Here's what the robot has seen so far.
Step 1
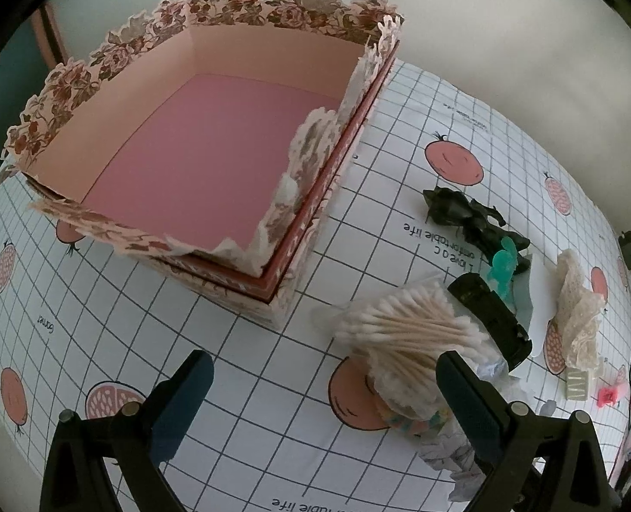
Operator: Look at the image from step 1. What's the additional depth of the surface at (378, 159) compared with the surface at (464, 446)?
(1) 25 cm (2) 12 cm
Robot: 2
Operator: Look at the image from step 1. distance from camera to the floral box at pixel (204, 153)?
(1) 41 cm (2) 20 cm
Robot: 2
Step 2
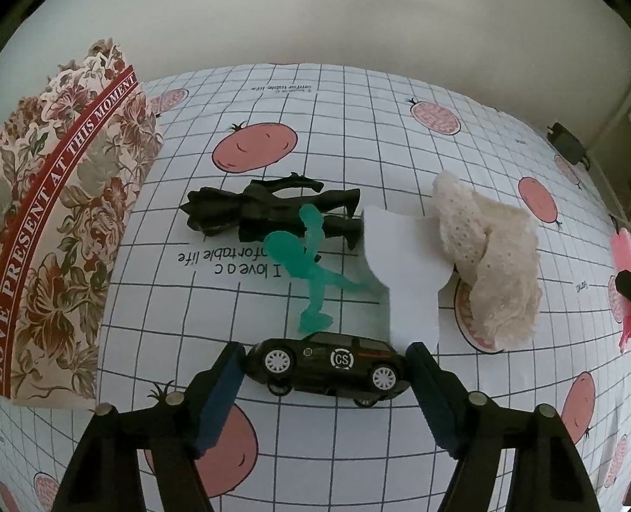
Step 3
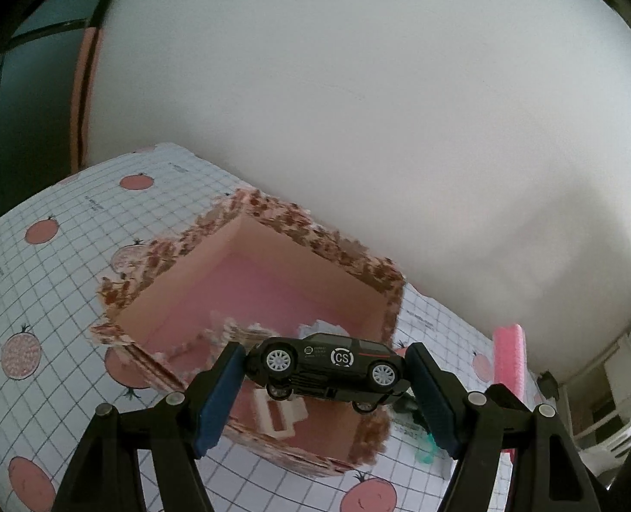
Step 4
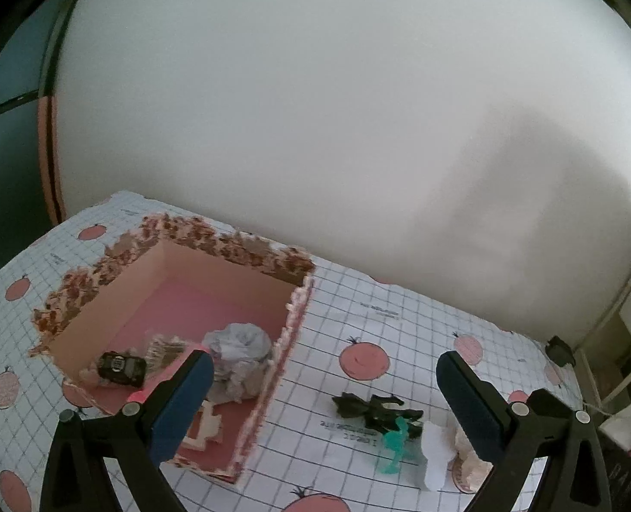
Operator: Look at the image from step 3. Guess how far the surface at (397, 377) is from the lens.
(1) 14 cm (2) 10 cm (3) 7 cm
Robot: 2
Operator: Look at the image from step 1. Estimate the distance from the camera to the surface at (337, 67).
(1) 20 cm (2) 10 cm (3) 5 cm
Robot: 1
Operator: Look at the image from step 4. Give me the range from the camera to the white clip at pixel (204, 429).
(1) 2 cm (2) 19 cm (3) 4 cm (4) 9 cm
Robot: 2
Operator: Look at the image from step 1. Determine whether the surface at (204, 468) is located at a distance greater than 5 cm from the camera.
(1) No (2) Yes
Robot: 2
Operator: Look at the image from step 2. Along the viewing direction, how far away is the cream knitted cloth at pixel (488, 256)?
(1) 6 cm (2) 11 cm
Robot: 2
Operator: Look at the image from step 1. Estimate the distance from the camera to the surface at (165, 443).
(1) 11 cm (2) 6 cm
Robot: 2
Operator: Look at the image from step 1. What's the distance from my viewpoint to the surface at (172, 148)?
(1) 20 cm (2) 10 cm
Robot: 1
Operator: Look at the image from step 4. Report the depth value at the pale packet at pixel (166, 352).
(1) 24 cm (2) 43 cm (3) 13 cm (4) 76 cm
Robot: 1
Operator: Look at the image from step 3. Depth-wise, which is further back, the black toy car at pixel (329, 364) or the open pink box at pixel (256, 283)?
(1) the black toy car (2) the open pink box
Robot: 2
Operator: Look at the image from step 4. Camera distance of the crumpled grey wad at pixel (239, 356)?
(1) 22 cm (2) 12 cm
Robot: 1
